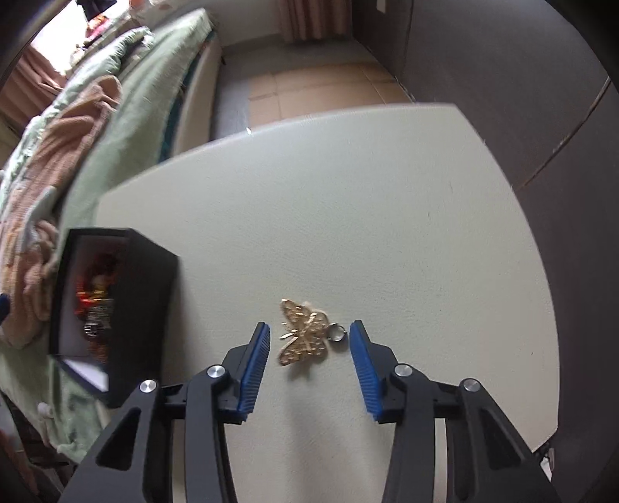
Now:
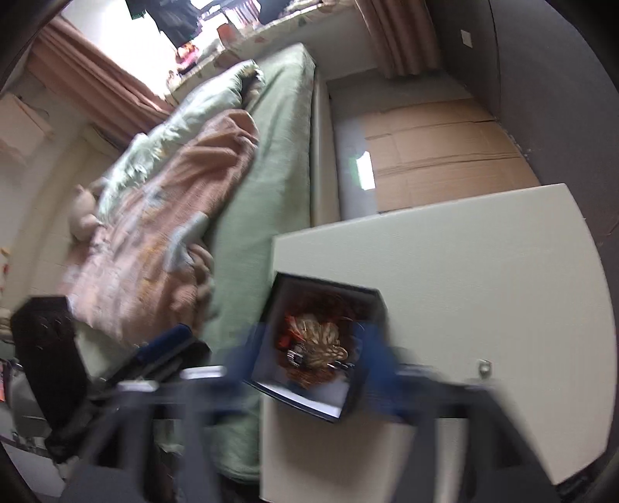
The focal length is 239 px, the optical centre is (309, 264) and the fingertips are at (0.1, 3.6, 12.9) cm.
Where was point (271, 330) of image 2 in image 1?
[71, 298]
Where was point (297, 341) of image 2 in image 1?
[88, 308]
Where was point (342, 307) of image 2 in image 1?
[122, 260]
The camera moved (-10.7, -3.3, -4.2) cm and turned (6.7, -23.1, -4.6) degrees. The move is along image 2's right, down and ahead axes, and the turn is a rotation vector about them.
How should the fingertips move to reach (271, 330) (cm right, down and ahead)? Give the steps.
Same point in image 1: (71, 298)
Lens distortion: too large to triangulate
Estimated depth ≈ 23.6 cm
Right of the camera ≈ -4.0 cm
Down from the camera ≈ 6.8 cm
Offset = (right, down, depth) - fingertips = (-4.0, 6.8, 23.6) - (0.1, 3.6, 12.9) = (-4.1, 3.2, 10.7) cm
Between the fingers? no
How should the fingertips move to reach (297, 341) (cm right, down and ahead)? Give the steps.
Same point in image 1: (88, 308)
Lens distortion: too large to triangulate
Estimated depth ≈ 22.7 cm
Right of the camera ≈ -1.2 cm
Down from the camera ≈ 7.6 cm
Offset = (right, down, depth) - fingertips = (-1.2, 7.6, 22.7) - (0.1, 3.6, 12.9) = (-1.3, 4.0, 9.8) cm
Between the fingers? no
